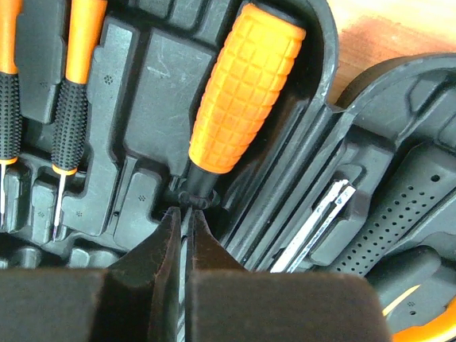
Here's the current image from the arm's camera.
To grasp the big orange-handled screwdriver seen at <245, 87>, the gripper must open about 24 millimetres.
